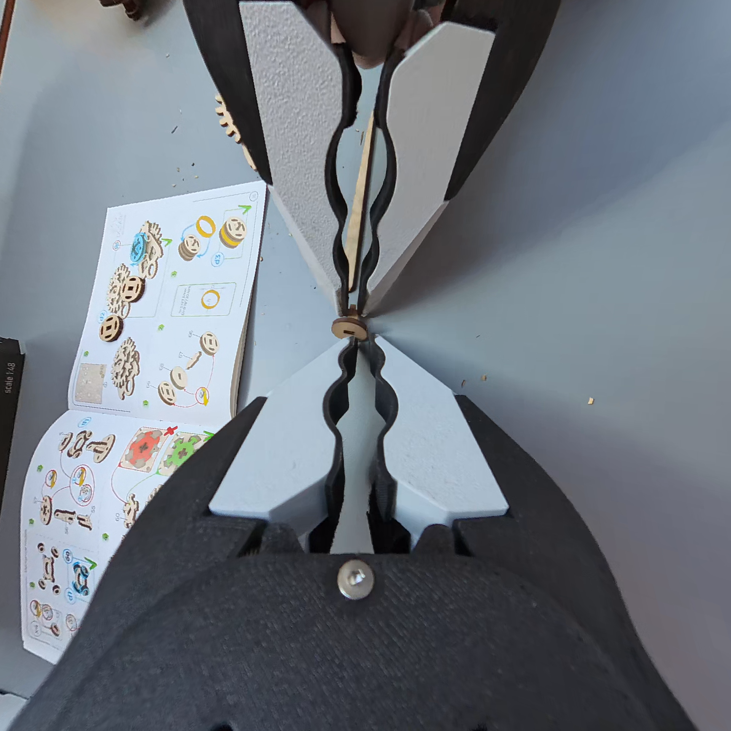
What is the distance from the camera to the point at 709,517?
108 mm

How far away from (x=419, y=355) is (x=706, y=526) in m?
0.119

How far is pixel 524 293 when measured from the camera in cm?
13.8

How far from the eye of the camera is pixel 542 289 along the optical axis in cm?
13.6

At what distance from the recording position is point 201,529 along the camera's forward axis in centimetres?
6.1

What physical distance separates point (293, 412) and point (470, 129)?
10.0 cm

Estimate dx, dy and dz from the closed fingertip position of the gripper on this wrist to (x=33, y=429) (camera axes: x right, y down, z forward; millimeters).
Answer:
(-243, 61, 72)

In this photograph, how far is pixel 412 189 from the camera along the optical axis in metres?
0.104

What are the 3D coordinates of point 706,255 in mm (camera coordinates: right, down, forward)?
(133, -43, 119)

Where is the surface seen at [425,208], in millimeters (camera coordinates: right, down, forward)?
(21, -56, 108)

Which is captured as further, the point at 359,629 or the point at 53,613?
the point at 53,613

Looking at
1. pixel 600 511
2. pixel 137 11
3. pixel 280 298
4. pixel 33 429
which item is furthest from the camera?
pixel 137 11

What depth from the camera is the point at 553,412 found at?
0.127 meters

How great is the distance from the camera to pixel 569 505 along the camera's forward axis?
0.065 meters

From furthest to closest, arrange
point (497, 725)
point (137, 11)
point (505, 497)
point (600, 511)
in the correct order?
point (137, 11), point (600, 511), point (505, 497), point (497, 725)

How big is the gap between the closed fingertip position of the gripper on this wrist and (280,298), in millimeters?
59

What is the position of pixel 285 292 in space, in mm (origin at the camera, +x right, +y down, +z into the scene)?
(-46, -42, 177)

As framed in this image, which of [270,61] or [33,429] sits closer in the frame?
[270,61]

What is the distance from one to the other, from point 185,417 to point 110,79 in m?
0.305

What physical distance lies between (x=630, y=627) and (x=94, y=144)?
15.88 inches

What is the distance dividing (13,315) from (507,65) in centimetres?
37.3

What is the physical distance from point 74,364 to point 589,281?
317mm

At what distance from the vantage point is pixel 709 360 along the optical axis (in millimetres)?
114

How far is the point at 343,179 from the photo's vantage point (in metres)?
0.176

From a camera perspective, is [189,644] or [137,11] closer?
[189,644]

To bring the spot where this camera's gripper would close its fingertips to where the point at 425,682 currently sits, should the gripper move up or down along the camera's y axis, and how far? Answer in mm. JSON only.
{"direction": "down", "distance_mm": 56}

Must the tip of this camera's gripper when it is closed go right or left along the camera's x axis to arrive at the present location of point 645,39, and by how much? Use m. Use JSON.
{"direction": "right", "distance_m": 0.126}
